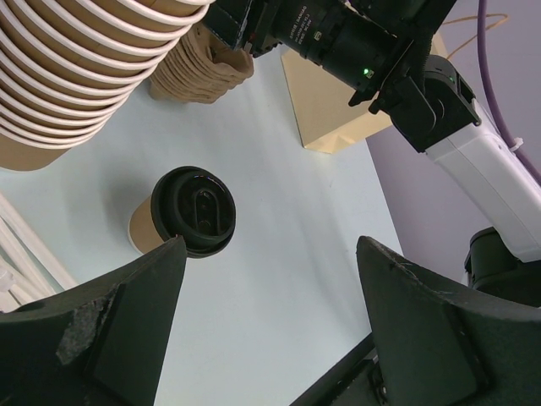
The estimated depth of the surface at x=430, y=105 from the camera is 30.5cm.
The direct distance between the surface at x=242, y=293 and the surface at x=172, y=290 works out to 32.4cm.
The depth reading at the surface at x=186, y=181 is 31.1cm.
